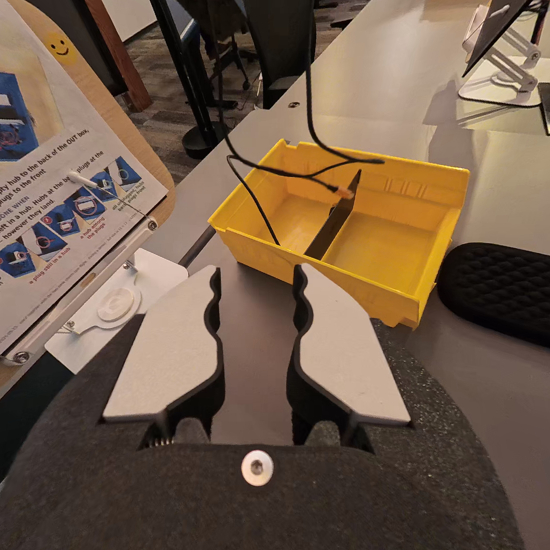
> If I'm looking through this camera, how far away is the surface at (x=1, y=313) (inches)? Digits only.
9.2
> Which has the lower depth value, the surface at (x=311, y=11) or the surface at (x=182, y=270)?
surface at (x=182, y=270)
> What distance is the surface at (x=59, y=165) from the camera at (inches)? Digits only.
10.2
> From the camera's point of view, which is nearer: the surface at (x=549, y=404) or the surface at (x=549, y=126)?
surface at (x=549, y=404)
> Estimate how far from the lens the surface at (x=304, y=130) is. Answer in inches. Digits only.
25.8
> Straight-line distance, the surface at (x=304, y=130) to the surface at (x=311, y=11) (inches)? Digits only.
16.0
